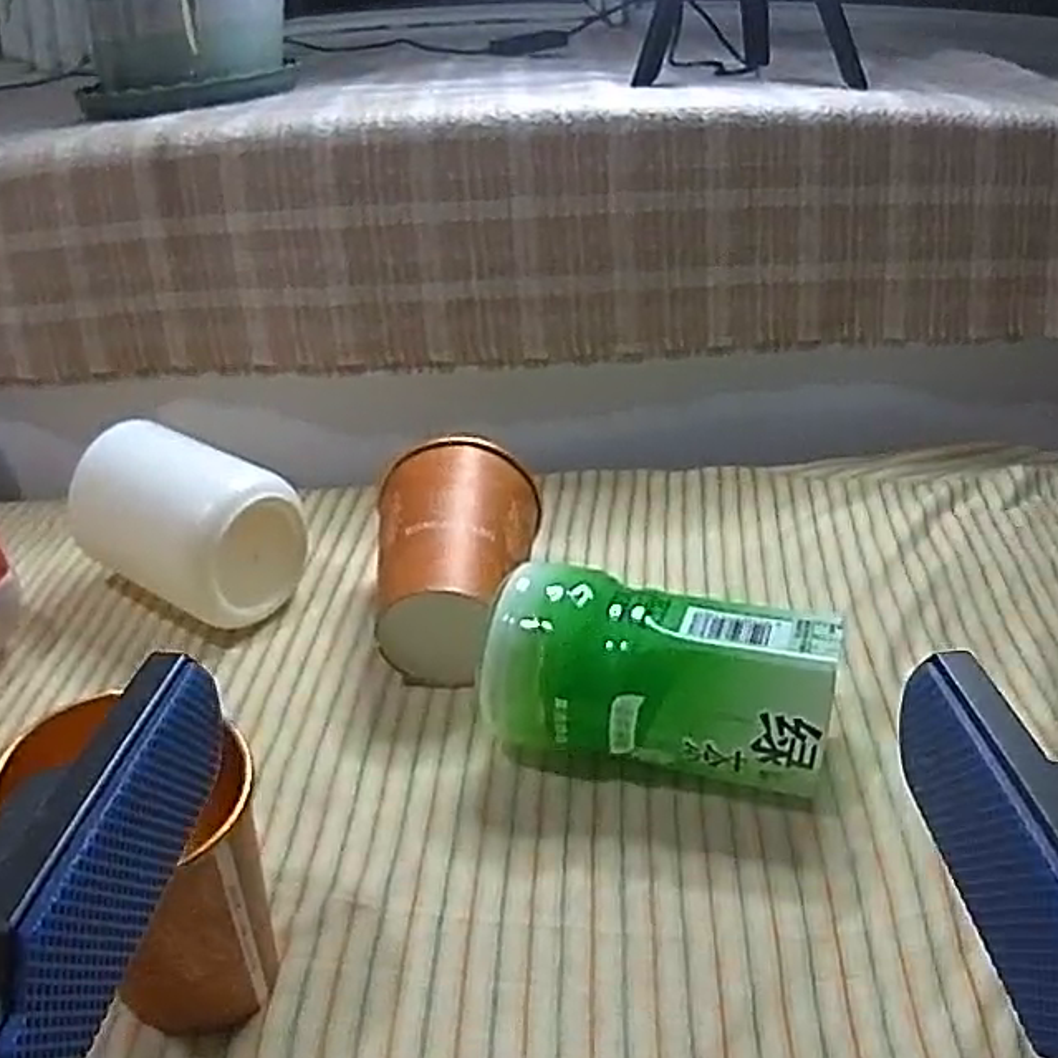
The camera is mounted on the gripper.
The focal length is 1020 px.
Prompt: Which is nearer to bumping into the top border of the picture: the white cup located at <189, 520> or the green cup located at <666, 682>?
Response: the white cup

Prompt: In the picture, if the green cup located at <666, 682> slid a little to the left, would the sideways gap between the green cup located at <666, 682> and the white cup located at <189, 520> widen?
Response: no

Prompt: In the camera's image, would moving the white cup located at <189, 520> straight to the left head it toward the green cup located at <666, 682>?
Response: no

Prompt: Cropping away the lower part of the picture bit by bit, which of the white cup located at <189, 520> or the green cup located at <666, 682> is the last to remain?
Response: the white cup

